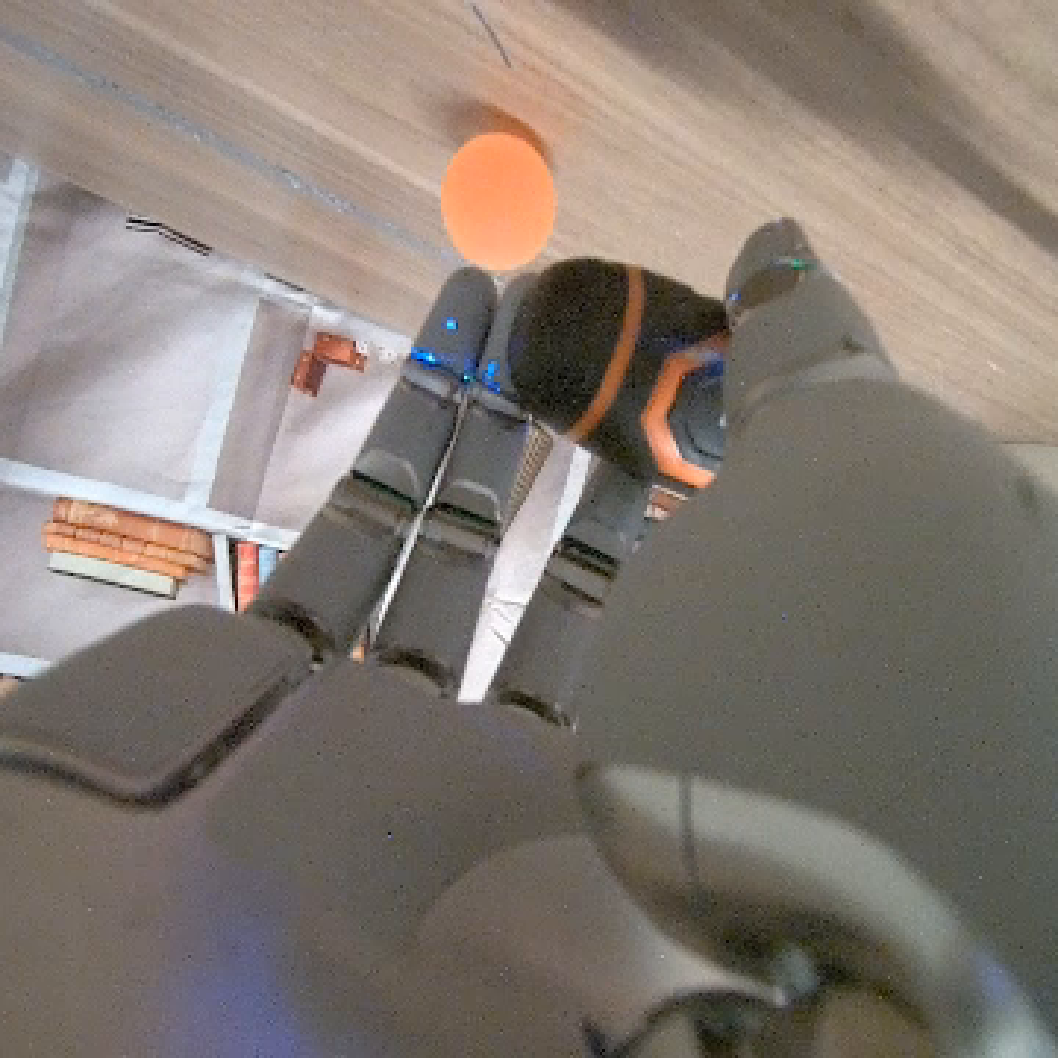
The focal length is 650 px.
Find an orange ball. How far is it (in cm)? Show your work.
Location: (498, 186)
Edges: (442, 201), (556, 201)
Size in the image = 556 − 442 = 114 px
Actual size ≈ 4.0 cm
Depth = focal length × actual size / size in the image = 650 × 4.0 / 114 = 22.8 cm
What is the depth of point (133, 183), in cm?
45.6
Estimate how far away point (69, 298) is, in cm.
54.3
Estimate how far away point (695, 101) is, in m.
0.180
